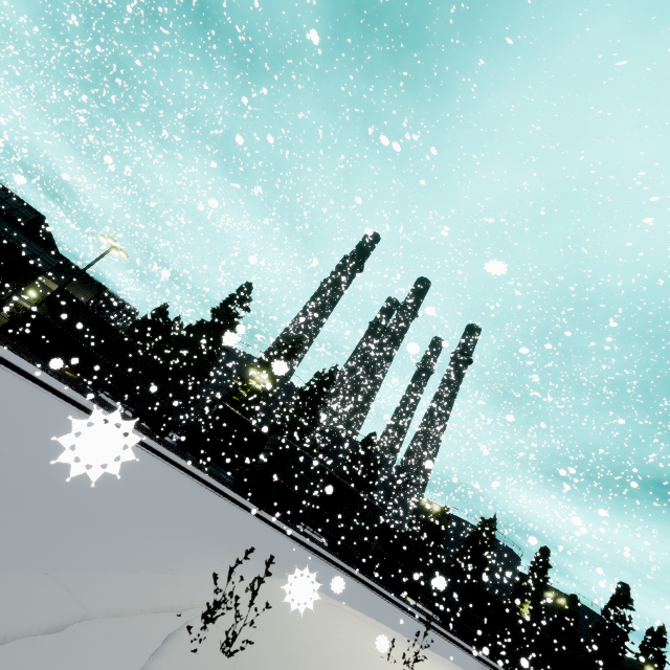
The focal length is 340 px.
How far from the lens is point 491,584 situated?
160ft

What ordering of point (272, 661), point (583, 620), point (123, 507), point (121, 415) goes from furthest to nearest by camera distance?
point (583, 620) > point (121, 415) > point (123, 507) > point (272, 661)

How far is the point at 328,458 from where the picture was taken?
161 feet

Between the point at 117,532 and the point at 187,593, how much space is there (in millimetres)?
1794

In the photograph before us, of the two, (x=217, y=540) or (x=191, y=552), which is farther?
(x=217, y=540)

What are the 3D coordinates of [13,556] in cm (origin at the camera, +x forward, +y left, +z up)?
(209, 201, -138)

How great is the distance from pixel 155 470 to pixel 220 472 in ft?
84.1

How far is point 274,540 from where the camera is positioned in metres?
13.1

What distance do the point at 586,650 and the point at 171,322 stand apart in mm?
79499

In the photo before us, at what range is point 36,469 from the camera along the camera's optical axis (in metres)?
3.74

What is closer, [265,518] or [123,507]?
[123,507]

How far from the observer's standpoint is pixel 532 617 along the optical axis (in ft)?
175

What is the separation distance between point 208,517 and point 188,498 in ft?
4.16

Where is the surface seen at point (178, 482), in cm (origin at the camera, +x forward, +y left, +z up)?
(1127, 527, -495)

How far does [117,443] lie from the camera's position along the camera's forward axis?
0.90 metres

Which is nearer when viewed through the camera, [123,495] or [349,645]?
[349,645]

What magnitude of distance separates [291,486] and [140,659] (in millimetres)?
25949

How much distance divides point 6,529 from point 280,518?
25657 mm

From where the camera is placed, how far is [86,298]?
96.5 ft

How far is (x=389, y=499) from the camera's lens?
150 ft

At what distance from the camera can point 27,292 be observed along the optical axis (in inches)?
1093

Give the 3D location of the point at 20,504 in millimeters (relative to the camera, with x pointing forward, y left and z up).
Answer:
(2744, 2577, -1385)

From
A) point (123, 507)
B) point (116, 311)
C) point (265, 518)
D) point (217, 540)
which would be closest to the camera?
point (123, 507)
